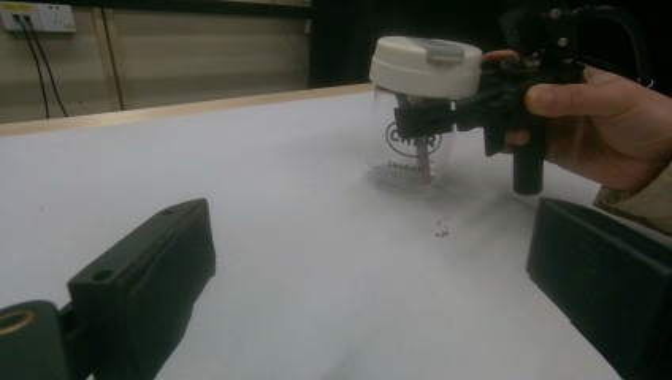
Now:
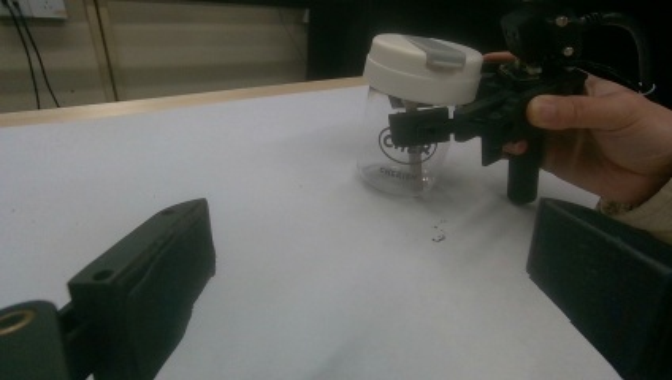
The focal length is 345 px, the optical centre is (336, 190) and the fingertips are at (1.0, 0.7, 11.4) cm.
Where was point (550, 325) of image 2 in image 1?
[554, 323]
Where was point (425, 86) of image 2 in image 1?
[427, 80]
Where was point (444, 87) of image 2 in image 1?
[445, 81]
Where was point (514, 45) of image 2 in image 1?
[513, 40]
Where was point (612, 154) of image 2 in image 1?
[611, 141]
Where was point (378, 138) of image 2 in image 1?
[384, 134]
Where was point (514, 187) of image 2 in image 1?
[519, 179]
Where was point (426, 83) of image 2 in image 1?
[427, 77]
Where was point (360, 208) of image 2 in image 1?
[367, 205]
